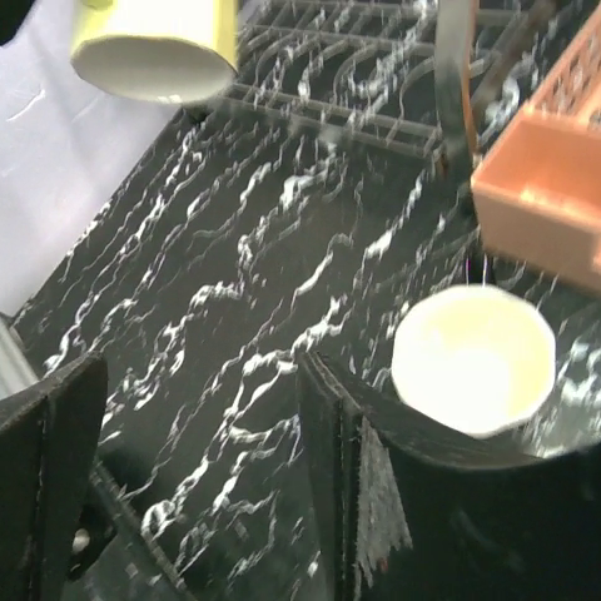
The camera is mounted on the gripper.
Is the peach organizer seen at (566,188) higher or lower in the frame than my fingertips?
Higher.
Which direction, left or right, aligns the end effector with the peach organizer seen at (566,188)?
Right.
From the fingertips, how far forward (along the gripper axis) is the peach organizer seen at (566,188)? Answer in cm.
21.6 centimetres.
